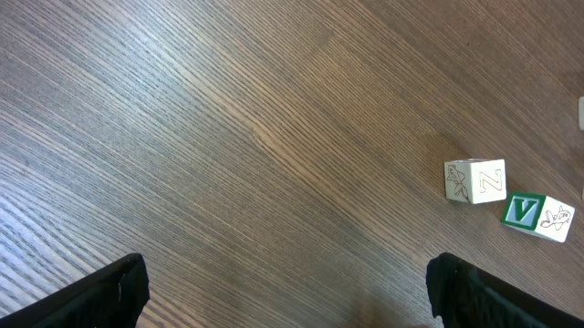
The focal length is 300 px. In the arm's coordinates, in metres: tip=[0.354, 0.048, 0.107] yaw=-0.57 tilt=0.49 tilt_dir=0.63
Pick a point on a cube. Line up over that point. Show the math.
Cube: pixel (475, 182)
Where the gripper would land: (260, 210)
Error right in the picture: about 0.152 m
Error up in the picture: about 0.022 m
Picture right, in the arm's axes = (cos(yaw), sin(yaw)) = (cos(-0.57), sin(-0.57)) = (0.842, -0.540)
Picture up, in the arm's axes = (-sin(yaw), cos(yaw)) = (0.540, 0.842)
Move = error right * picture right + error up * picture up = 0.152 * (0.842, -0.540) + 0.022 * (0.540, 0.842) = (0.140, -0.064) m
Goal = tip + move = (0.354, 0.048) + (0.140, -0.064) = (0.494, -0.016) m
Distance to move = sqrt(0.140^2 + (-0.064)^2) = 0.154 m
Lined up to begin with (within 0.02 m)? 0.154 >= 0.02, so no
